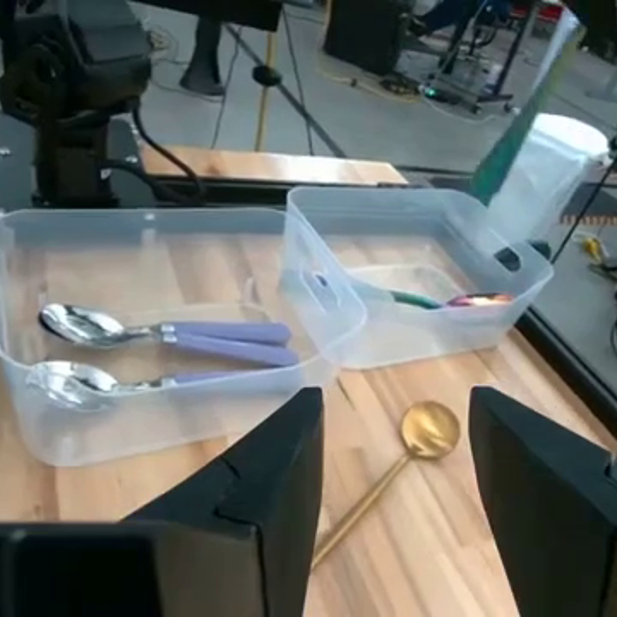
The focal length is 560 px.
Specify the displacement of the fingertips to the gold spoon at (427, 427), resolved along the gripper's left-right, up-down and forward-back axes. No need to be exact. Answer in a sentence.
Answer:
The move is 4 centimeters to the right, 15 centimeters down and 22 centimeters forward.
